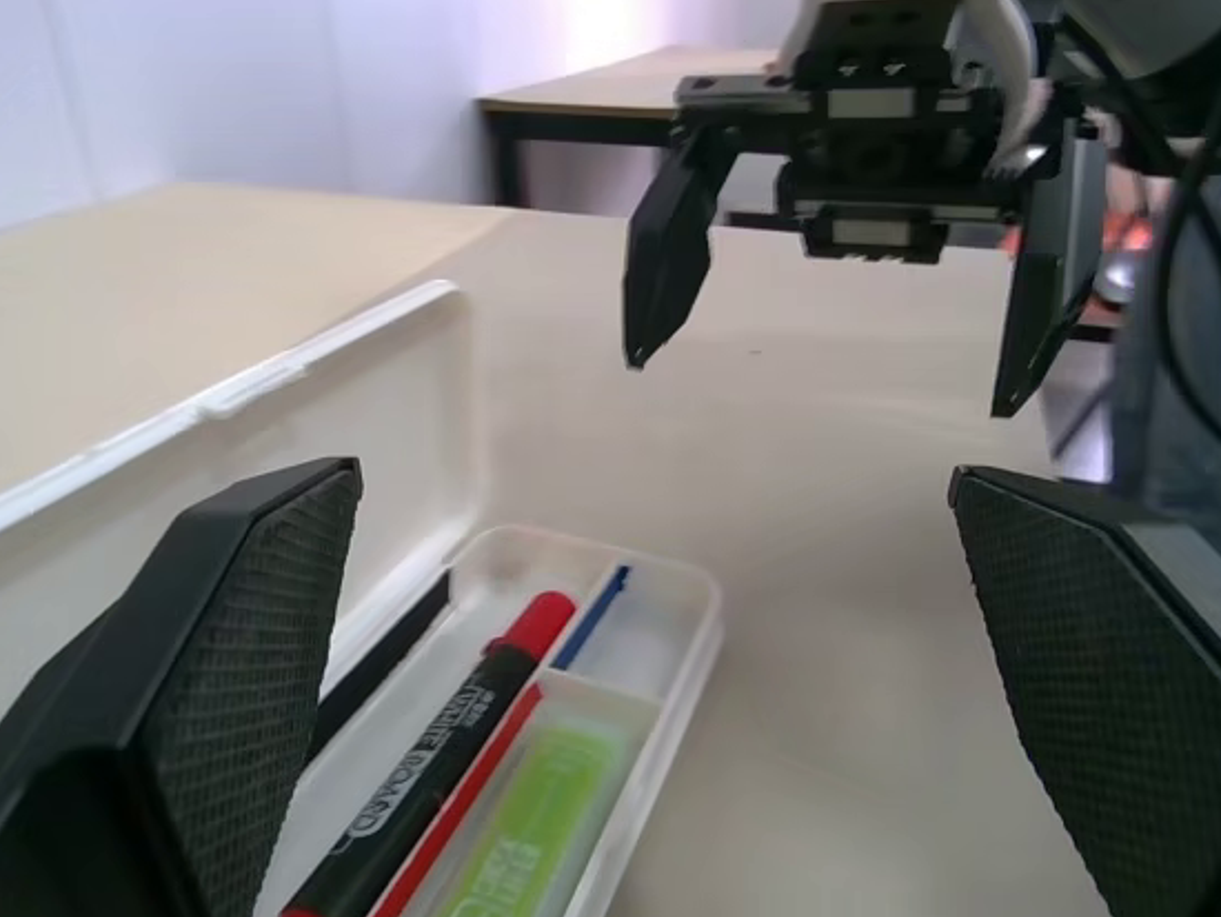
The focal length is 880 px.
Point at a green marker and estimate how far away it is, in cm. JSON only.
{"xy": [505, 902], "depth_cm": 18.2}
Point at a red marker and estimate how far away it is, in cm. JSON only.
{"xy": [347, 884], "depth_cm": 17.7}
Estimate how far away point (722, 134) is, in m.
0.233
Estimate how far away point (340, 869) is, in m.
0.180
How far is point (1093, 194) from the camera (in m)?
0.200
